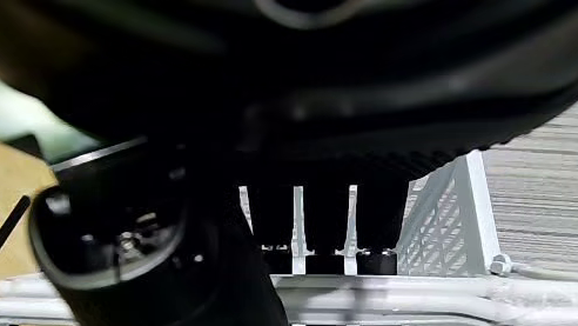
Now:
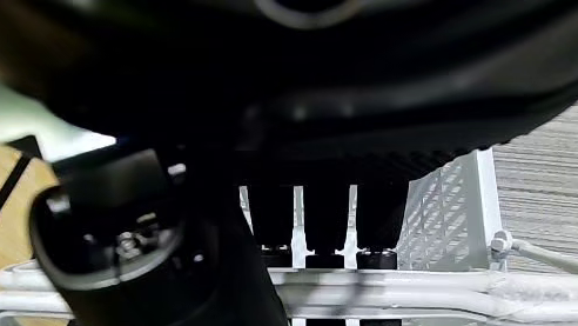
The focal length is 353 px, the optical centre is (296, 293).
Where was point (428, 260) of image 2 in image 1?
hidden
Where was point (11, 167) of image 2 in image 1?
[4, 218]
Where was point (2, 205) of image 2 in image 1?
out of view
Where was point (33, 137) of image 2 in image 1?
on the gripper
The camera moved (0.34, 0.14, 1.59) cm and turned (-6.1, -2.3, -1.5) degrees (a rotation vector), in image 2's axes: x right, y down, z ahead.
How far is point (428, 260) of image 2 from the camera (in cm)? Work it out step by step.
In image 1: hidden, so can't triangulate
Depth ≈ 29.9 cm
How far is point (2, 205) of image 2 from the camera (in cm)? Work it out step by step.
In image 1: out of view, so can't triangulate
Depth ≈ 47.8 cm
